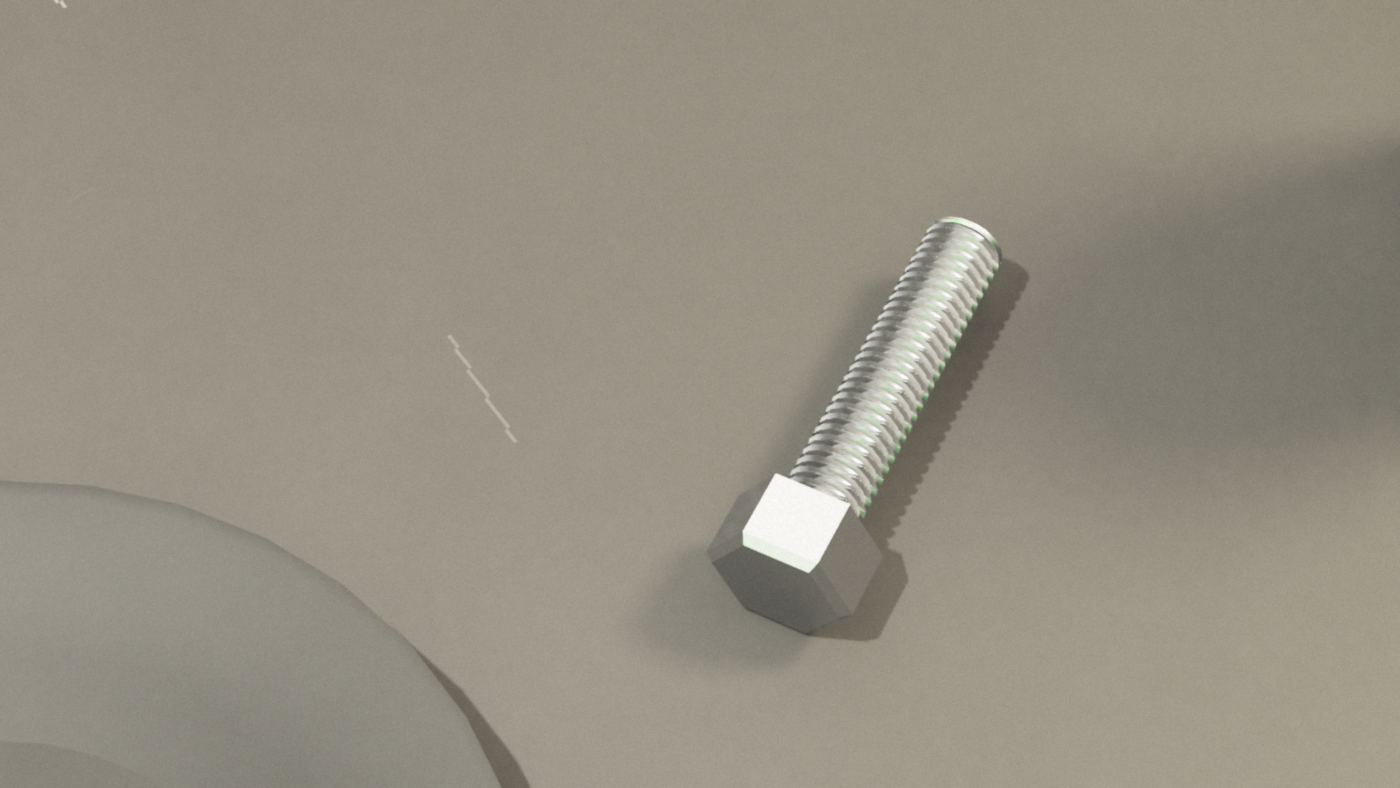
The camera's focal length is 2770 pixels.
### The bolt at <817, 513> — depth? Tell me briefly.
Roughly 19.1in from the viewpoint.

### Guess how far the spot at pixel <660, 395> is from the lens. Answer in a sentence.
I'd say 20.8in.

### The spot at pixel <370, 221> is how far from the camera? Tell me briefly.
Close to 21.8in.

### From this vantage point, how far off is the spot at pixel <324, 725>? Tell me briefly.
Roughly 18.7in.

### From the camera, how far is the spot at pixel <774, 98>? Tell me briefly.
Maybe 22.5in.

### Between the bolt at <817, 513> and the spot at pixel <603, 136>, how far is it? Tell me briefly.
~4.5in

